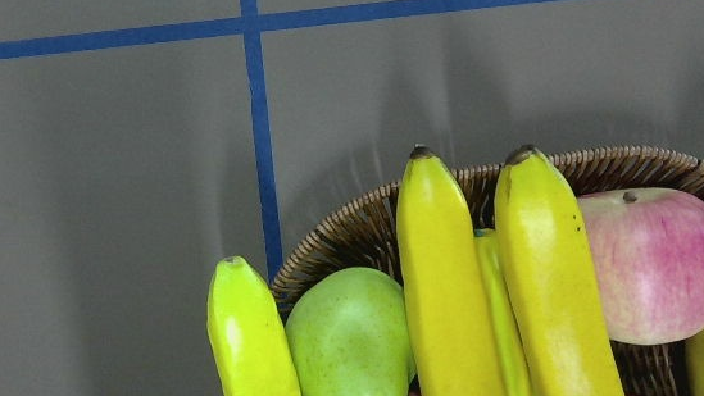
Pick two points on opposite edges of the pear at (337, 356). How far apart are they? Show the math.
True size ≈ 5.8 cm
Edges: (293, 364), (410, 345)
Size in the image = √((410 - 293)² + (364 - 345)²) = 119 px
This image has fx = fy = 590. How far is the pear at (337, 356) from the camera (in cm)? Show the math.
Distance = focal length · true size / size in the image = 590 · 5.8 / 119 = 28.8 cm
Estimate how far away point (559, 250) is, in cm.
24.9
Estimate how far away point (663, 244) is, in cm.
26.7
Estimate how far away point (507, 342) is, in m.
0.28
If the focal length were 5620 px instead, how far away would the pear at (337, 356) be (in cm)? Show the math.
Distance = focal length · true size / size in the image = 5620 · 5.8 / 119 = 273.9 cm
